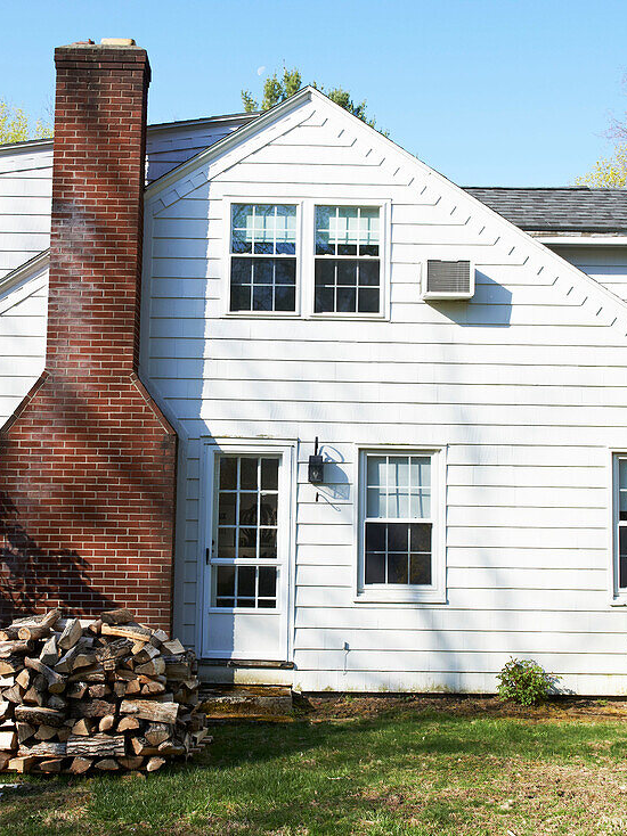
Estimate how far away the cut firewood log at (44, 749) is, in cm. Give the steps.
Endpoints: (18, 749), (66, 749)
Real size ≈ 35.5 cm
Apparent size = 66 - 18 = 48 px
Focal length ≈ 880 px
Depth = focal length × real size / apparent size = 880 × 35.5 / 48 = 650.8 cm
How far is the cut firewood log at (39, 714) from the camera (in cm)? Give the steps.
Endpoints: (14, 713), (65, 718)
Real size ≈ 37.6 cm
Apparent size = √((65 - 14)² + (718 - 713)²) = 51 px
Depth = focal length × real size / apparent size = 880 × 37.6 / 51 = 648.8 cm
